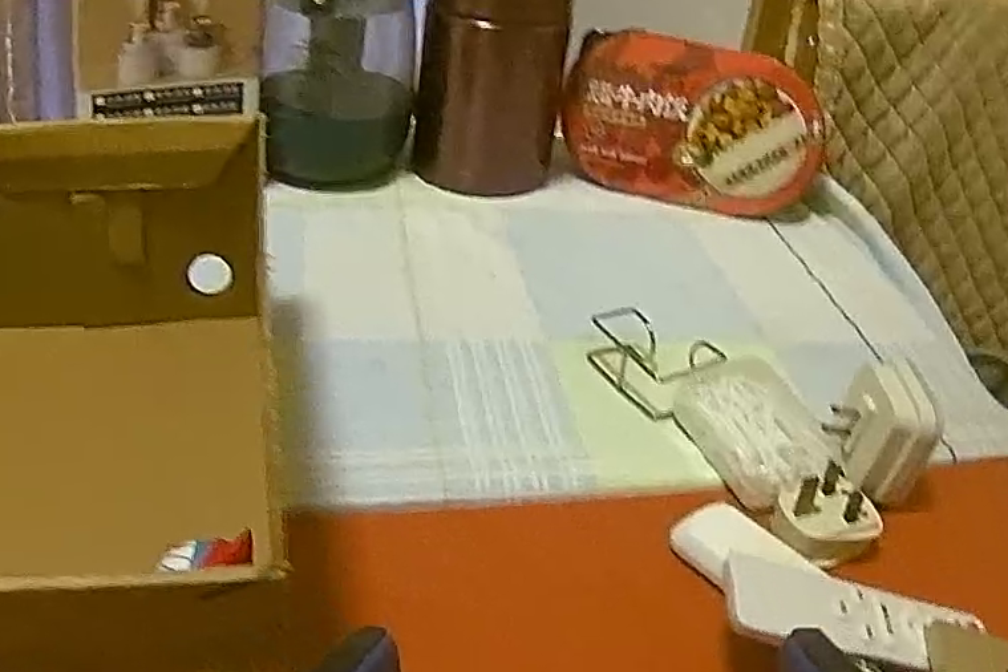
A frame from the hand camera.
Judging from the image, the red meal pack is about 21.0 centimeters long.
The red meal pack sits 76.8 centimeters from the camera.
Measured across, the red meal pack comes to 12.8 centimeters.
